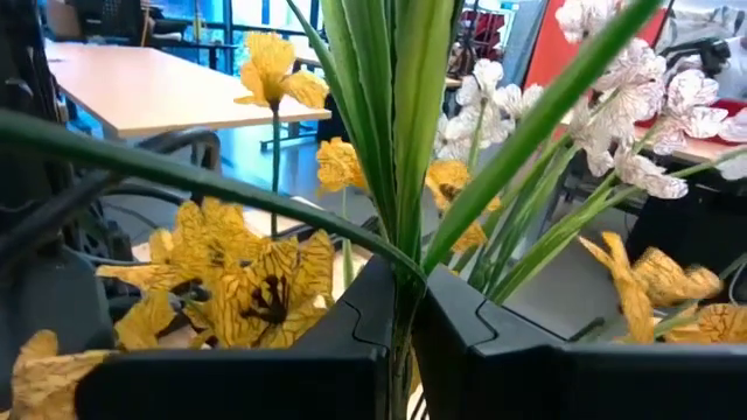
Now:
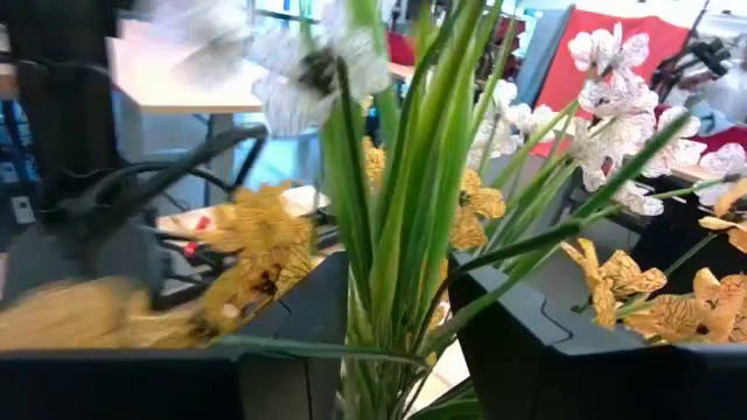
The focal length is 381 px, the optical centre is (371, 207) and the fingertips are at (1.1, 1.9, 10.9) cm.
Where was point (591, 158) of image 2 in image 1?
[595, 137]
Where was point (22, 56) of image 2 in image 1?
out of view
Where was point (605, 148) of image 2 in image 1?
[609, 126]
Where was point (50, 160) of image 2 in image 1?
out of view
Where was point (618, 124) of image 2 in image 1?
[621, 97]
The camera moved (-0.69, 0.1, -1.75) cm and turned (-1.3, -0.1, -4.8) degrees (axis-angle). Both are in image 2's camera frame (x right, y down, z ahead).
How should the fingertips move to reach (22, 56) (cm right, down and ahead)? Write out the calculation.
Match in image 1: out of view, so can't triangulate
Depth by eye ~ 16.9 cm
Right of the camera ~ -15.7 cm
Down from the camera ~ -6.8 cm
From the fingertips = (right, down, depth) - fingertips = (-15.7, -6.8, 16.9) - (1.1, 1.9, 10.9) = (-16.8, -8.7, 6.0) cm
Is that point where the fingertips would close? no
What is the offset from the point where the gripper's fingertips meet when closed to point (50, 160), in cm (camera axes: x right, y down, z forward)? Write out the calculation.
Match in image 1: out of view, so can't triangulate
Depth by eye ~ 19.1 cm
Right of the camera ~ -16.3 cm
Down from the camera ~ -2.4 cm
From the fingertips = (right, down, depth) - fingertips = (-16.3, -2.4, 19.1) - (1.1, 1.9, 10.9) = (-17.4, -4.3, 8.2) cm
Is that point where the fingertips would close? no
